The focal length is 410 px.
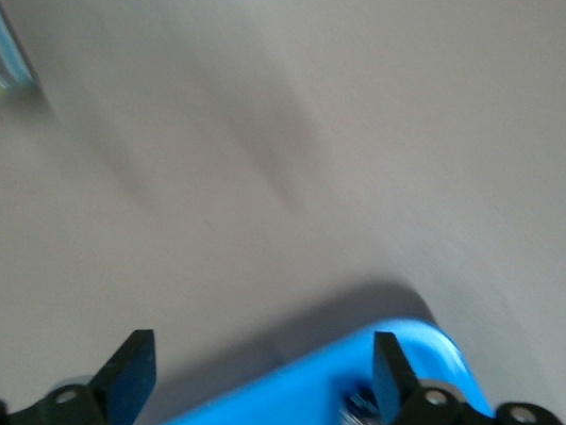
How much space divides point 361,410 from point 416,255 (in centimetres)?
10.1

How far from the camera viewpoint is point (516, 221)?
0.25 metres

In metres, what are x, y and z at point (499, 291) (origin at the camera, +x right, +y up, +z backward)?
(0.138, -0.050, -0.260)

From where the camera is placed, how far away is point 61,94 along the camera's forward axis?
0.777 ft

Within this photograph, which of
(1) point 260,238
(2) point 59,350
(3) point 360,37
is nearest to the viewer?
(3) point 360,37

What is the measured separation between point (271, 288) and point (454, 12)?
0.19m

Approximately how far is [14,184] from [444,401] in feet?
0.85

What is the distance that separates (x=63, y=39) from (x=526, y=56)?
25.9cm

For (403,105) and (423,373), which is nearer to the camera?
(403,105)

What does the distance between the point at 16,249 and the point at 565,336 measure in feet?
1.18

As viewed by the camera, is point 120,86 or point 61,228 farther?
point 61,228

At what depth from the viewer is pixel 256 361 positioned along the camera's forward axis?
0.28 metres

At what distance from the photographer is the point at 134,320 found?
10.77 inches

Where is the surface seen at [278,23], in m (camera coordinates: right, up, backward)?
(-0.003, 0.104, -0.224)

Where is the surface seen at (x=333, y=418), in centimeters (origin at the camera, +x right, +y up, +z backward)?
(3.5, -14.1, -28.5)

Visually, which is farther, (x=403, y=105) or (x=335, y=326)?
(x=335, y=326)

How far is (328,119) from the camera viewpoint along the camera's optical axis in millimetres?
236

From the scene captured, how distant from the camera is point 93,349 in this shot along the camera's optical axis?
28.0 centimetres

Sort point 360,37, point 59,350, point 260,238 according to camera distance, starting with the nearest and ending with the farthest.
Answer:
point 360,37, point 260,238, point 59,350

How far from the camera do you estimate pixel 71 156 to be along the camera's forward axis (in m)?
0.25

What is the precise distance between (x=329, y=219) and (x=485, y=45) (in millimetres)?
132

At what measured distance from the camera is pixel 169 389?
0.939ft

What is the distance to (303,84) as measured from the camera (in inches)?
9.12
